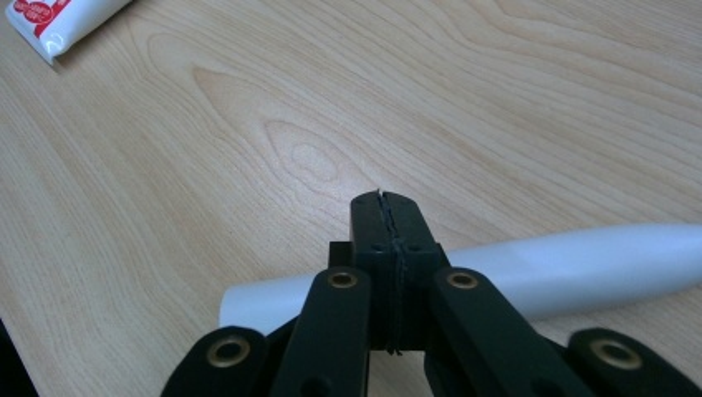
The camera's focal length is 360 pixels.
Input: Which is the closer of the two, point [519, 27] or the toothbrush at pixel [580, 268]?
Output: The toothbrush at pixel [580, 268] is nearer.
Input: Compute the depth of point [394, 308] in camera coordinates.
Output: Maybe 7.8cm.
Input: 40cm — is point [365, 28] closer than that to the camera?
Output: Yep.
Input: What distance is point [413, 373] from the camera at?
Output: The depth is 11.3cm.
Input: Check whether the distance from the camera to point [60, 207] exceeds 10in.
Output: Nope.
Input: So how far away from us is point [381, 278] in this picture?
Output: Maybe 7.8cm.
